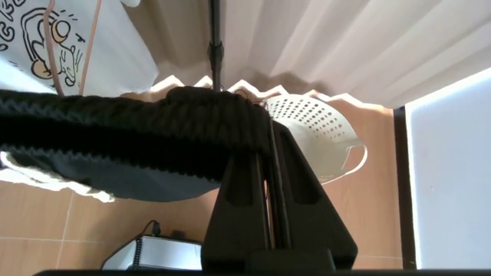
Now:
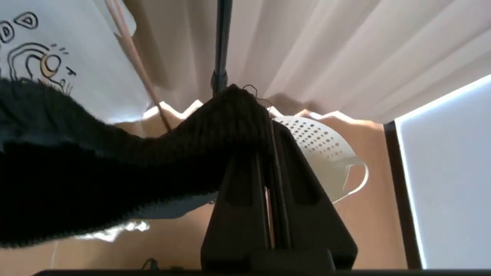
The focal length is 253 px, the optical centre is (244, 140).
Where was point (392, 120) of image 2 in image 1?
[402, 106]
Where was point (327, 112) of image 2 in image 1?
[335, 94]
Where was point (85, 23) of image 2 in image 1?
out of view
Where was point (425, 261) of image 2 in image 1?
[419, 245]
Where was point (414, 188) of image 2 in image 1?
[416, 175]
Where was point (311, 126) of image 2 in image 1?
[316, 106]
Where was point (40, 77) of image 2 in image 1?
[51, 42]
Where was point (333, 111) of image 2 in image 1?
[341, 93]
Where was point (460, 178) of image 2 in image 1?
[463, 166]
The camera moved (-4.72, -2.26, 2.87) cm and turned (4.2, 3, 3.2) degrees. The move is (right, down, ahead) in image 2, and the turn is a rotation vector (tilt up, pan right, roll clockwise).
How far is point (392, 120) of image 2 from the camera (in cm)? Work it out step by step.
Same point in image 1: (402, 106)
Lens distortion: small
Without the rotation = (402, 106) rotated by (-4.2, -3, -3.2) degrees = (381, 117)
Disparity in x = 381 - 392 = -11 px
Pixels from centre = 381 - 244 = 137 px
Depth = (focal length * move right - pixels from centre * move ahead) / disparity = (253 * (-4.72) - 137 * 2.87) / (-11) = (-1194.16 - 393.19) / (-11) = -1587.35 / (-11) = 144.3 cm
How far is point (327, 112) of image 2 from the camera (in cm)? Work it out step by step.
Same point in image 1: (335, 94)
Lens distortion: small
Without the rotation = (335, 94) rotated by (-4.2, -3, -3.2) degrees = (317, 109)
Disparity in x = 317 - 327 = -10 px
Pixels from centre = 317 - 244 = 73 px
Depth = (focal length * move right - pixels from centre * move ahead) / disparity = (253 * (-4.72) - 73 * 2.87) / (-10) = (-1194.16 - 209.51) / (-10) = -1403.67 / (-10) = 140.4 cm
